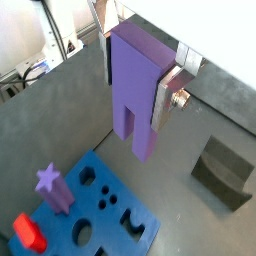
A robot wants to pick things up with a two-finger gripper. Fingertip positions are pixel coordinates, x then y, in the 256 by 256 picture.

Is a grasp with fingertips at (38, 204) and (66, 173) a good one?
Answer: Yes

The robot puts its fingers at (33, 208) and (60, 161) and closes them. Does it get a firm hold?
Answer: Yes

